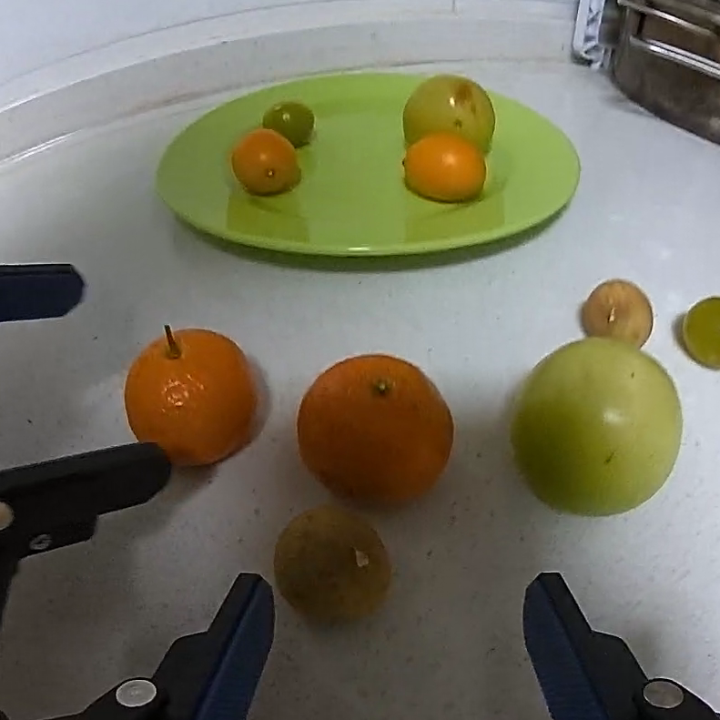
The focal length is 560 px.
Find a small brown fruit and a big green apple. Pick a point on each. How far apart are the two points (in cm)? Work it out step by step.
Small brown fruit: at (331, 562), depth ≈ 12.4 cm
Big green apple: at (594, 424), depth ≈ 13.2 cm
Difference across the image ≈ 7.0 cm
Depth difference = 13.2 - 12.4 = 0.8 cm
Straight-line distance = sqrt(difference across the image^2 + depth difference^2) = sqrt(7.0^2 + 0.8^2) = 7.0 cm
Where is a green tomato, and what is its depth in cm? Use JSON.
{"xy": [715, 330], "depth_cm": 18.3}
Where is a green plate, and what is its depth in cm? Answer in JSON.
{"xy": [508, 207], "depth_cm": 22.8}
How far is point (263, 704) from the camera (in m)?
0.12
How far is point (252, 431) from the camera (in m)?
0.17
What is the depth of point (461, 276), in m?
0.22
